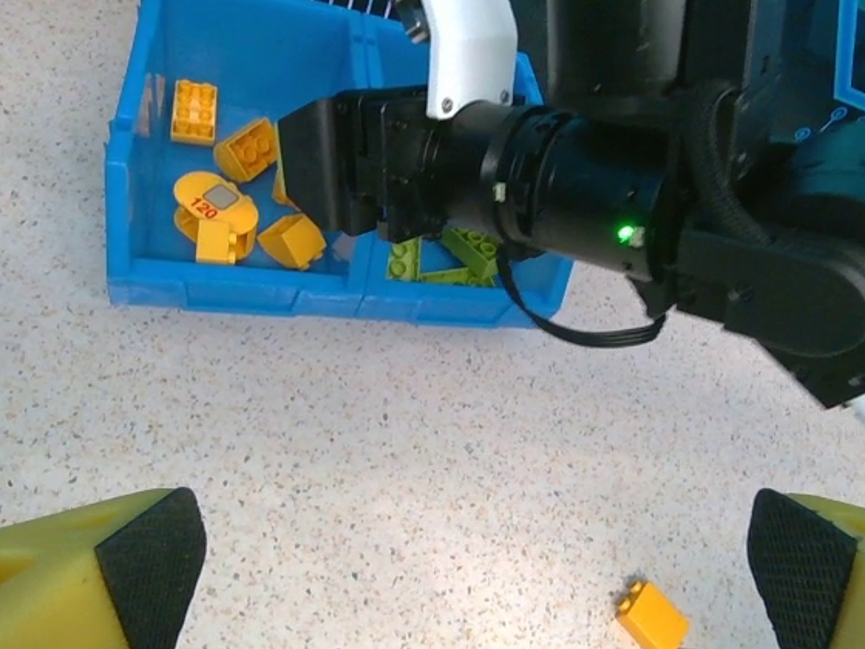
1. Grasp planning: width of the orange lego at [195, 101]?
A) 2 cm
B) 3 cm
B
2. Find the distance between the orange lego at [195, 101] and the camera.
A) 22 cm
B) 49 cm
B
